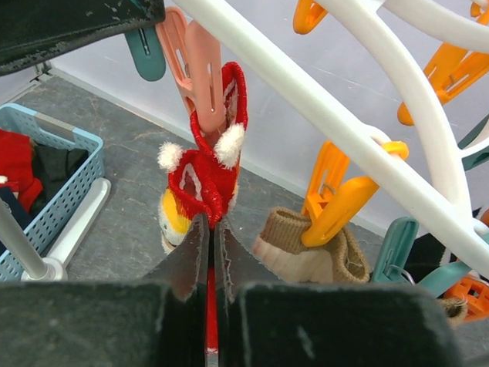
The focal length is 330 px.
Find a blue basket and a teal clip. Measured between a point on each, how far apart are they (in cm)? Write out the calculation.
Blue basket: at (12, 118), depth ≈ 59.7 cm
Teal clip: at (144, 45), depth ≈ 14.6 cm
Difference in the image plane ≈ 34.1 cm
Depth difference = 59.7 − 14.6 = 45.1 cm
Total distance = √(difference in the image plane² + depth difference²) = √(34.1² + 45.1²) = 56.5 cm
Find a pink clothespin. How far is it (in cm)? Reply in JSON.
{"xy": [190, 45], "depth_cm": 13.0}
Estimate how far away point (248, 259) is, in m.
0.09
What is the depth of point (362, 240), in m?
0.59
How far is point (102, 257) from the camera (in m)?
0.52
